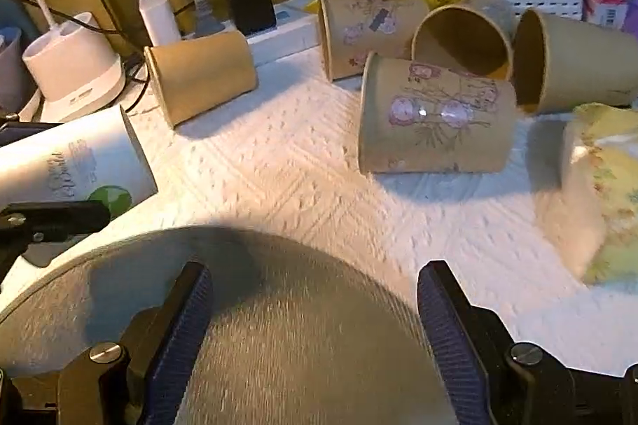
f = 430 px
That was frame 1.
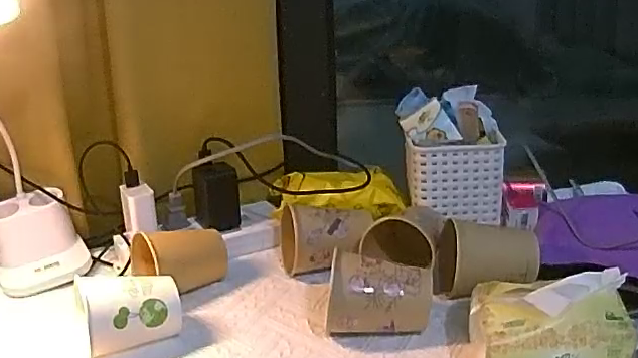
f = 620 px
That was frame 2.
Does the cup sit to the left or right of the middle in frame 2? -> Left.
